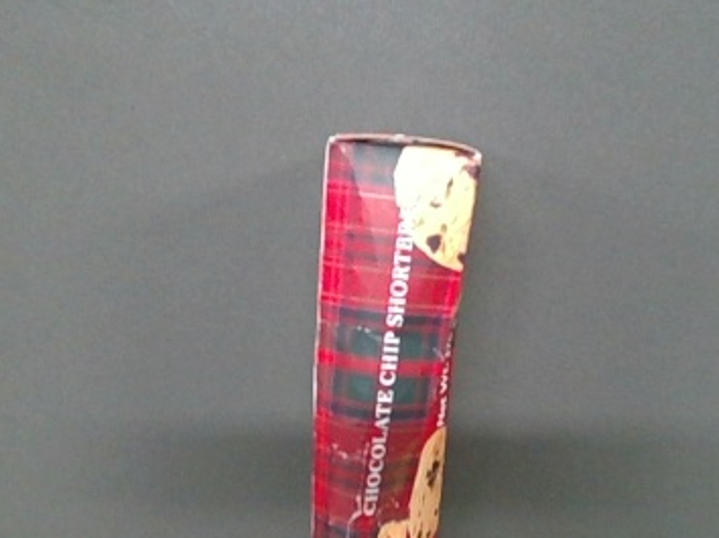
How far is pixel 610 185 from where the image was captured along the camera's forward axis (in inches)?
11.57

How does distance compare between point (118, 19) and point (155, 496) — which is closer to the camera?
point (118, 19)

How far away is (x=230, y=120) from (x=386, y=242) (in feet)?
0.357

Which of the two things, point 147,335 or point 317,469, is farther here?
point 147,335

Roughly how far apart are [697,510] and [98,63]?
288mm

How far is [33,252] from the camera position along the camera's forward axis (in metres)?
0.304

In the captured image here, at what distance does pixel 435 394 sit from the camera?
0.228 m

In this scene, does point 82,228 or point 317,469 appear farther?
point 82,228

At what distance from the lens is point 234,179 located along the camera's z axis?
0.978 feet

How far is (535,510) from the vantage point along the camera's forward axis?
1.020 ft

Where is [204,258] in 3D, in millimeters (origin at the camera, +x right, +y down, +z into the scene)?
(-58, -3, 302)

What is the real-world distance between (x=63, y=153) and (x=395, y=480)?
0.174m

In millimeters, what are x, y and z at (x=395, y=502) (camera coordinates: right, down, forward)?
(11, 69, 227)

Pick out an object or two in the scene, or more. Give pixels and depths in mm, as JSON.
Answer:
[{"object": "box", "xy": [388, 415], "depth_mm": 221}]

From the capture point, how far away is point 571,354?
0.302 meters

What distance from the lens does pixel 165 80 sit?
0.295m

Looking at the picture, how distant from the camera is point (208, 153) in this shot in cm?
29.7

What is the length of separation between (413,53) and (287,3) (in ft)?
0.156
